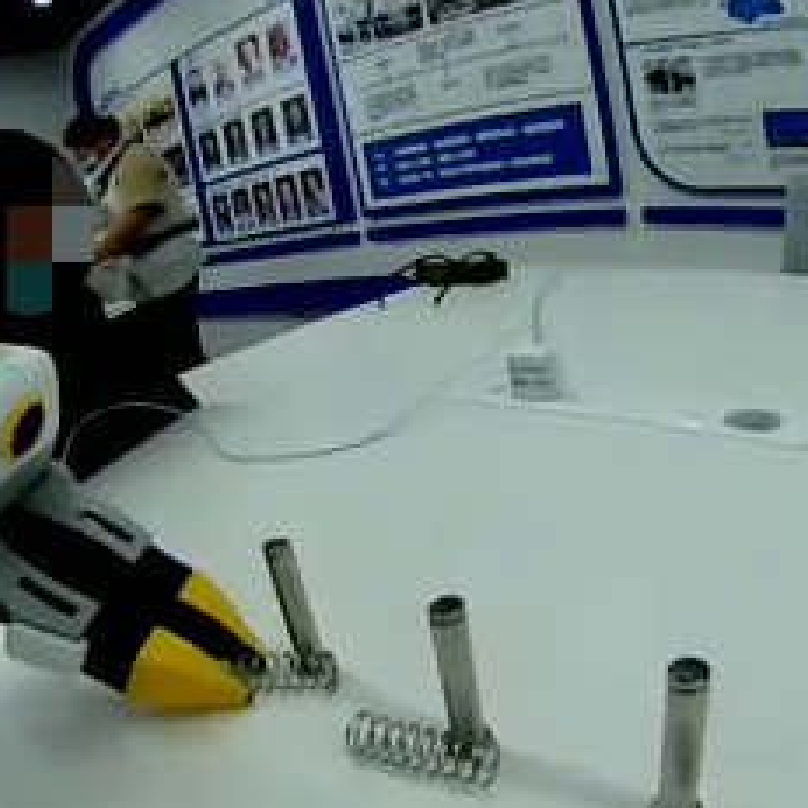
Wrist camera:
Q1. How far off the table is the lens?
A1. 17.8 centimeters

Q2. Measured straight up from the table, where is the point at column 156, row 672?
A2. 2.9 centimeters

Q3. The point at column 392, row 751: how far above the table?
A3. 0.0 centimeters

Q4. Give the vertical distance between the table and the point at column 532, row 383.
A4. 1.9 centimeters

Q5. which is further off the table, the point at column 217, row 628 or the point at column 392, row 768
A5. the point at column 217, row 628

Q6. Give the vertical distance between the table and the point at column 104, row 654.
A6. 4.0 centimeters

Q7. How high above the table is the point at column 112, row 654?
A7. 3.9 centimeters

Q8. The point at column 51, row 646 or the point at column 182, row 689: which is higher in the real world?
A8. the point at column 51, row 646

